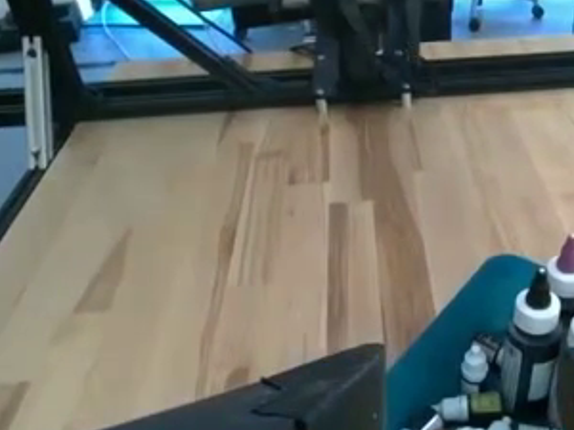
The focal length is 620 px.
I'd like the distance from the camera to the tall bottles at pixel 534,331.
A: 920 mm
B: 344 mm
C: 211 mm
D: 563 mm
B: 344 mm
I'd like the distance from the camera to point 544,411.
A: 377 mm
B: 3959 mm
C: 826 mm
D: 1809 mm
A: 377 mm
I'd like the distance from the camera to point 171,266.
A: 275 mm
B: 589 mm
B: 589 mm
I'd like the distance from the camera to point 408,377.
A: 381 mm
B: 107 mm
C: 202 mm
D: 57 mm
A: 381 mm
I'd like the distance from the camera to point 10,258.
A: 636 mm
B: 419 mm
A: 636 mm
